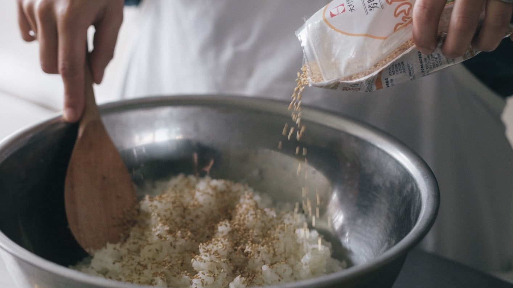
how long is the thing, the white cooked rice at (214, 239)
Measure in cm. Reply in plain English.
close to 21 cm
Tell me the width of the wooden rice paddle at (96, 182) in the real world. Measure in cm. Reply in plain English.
roughly 6 cm
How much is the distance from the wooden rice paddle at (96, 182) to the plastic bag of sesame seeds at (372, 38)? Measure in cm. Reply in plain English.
Roughly 28 cm in a straight line.
